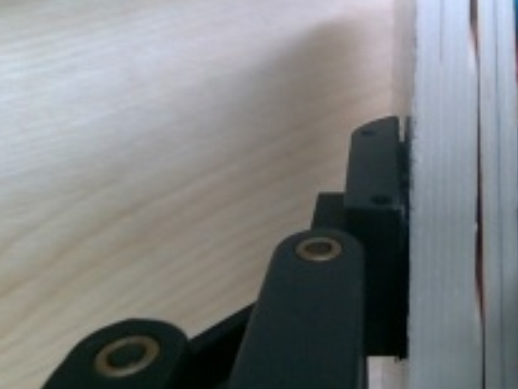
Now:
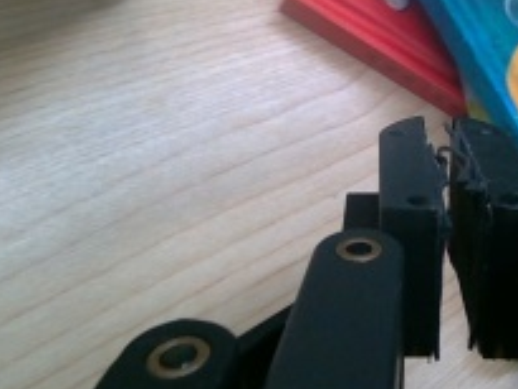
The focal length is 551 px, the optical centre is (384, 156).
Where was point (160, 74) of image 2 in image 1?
[352, 52]
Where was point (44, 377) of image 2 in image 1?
[292, 210]
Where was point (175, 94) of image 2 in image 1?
[359, 65]
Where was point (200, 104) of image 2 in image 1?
[373, 71]
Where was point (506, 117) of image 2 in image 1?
out of view
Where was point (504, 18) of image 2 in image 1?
out of view
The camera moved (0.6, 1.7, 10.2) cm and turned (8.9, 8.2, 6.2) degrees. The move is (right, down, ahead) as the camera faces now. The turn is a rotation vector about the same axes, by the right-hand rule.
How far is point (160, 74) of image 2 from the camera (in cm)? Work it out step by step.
Same point in image 1: (352, 52)
Lens distortion: small
Without the rotation = (352, 52) rotated by (-8.9, -8.2, -6.2) degrees = (266, 146)
Parallax in x = 266 - 160 = 106 px
Pixels from centre = 266 - 384 = -118 px
Depth = (focal length × move right - pixels from centre × move ahead) / parallax = (551 × 0.6 - (-118) × 10.2) / 106 = (330.6 - (-1203.6)) / 106 = 1534.2 / 106 = 14.5 cm
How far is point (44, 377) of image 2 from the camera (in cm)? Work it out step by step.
Same point in image 1: (292, 210)
Lens distortion: small
Without the rotation = (292, 210) rotated by (-8.9, -8.2, -6.2) degrees = (216, 317)
Parallax in x = 216 - 44 = 172 px
Pixels from centre = 216 - 384 = -168 px
Depth = (focal length × move right - pixels from centre × move ahead) / parallax = (551 × 0.6 - (-168) × 10.2) / 172 = (330.6 - (-1713.6)) / 172 = 2044.2 / 172 = 11.9 cm
